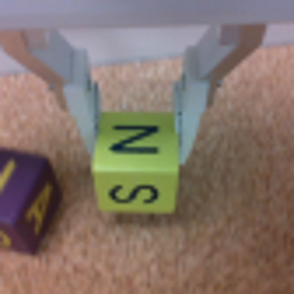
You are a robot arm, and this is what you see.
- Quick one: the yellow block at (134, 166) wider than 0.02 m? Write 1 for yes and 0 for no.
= 1
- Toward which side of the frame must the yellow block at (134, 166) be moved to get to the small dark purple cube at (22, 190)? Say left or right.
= left
